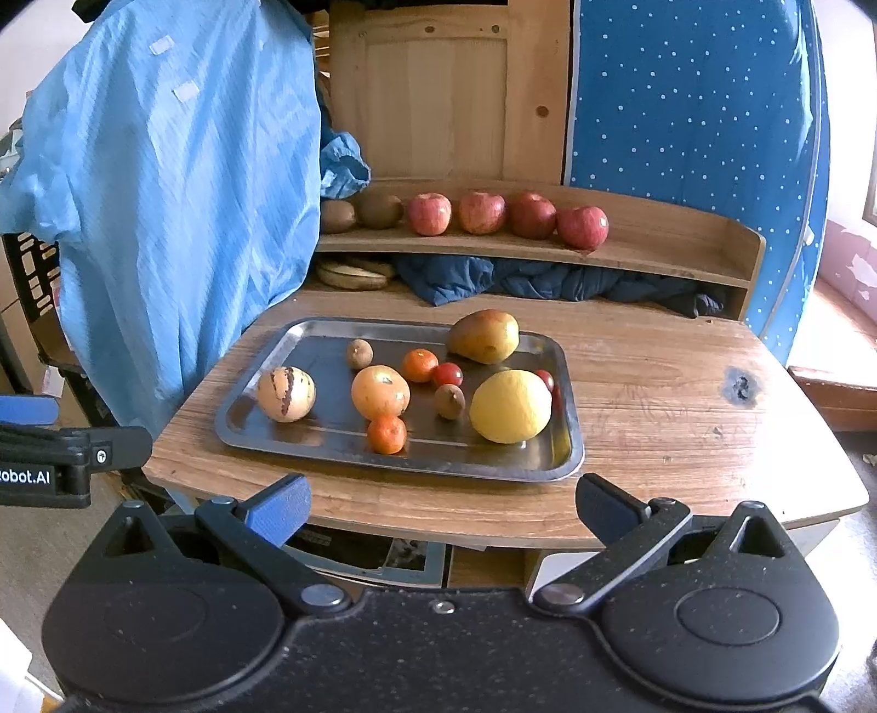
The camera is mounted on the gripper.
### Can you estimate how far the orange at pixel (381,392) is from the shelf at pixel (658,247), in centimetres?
49.3 cm

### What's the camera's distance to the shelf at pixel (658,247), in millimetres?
549 mm

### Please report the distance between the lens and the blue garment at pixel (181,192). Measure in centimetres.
32.1 cm

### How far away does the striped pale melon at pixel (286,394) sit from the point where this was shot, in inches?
12.1 in

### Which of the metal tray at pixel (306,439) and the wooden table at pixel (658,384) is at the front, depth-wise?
The metal tray

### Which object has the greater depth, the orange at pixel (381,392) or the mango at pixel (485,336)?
The mango

